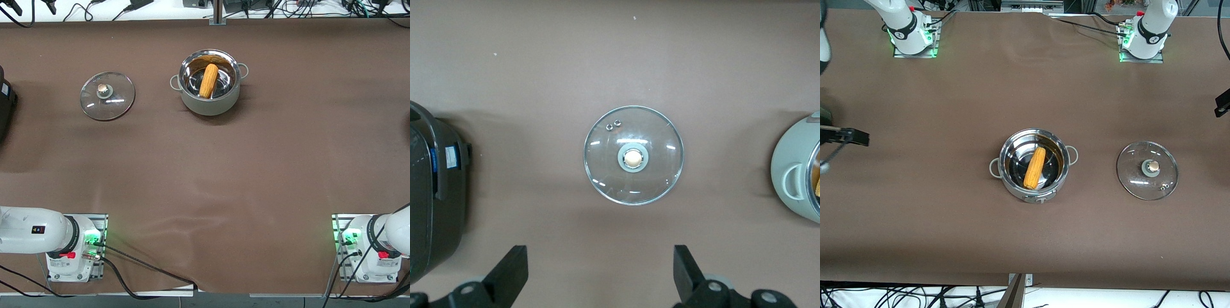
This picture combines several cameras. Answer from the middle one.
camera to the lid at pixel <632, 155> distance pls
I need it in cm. About 56.7 cm.
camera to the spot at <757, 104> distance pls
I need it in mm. It's 575 mm away.
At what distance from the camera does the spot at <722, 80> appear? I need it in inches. It's about 22.6 in away.
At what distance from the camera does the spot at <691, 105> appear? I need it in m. Somewhere near 0.582 m.
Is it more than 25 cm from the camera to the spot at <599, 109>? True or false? true
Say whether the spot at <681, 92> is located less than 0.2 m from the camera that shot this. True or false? false
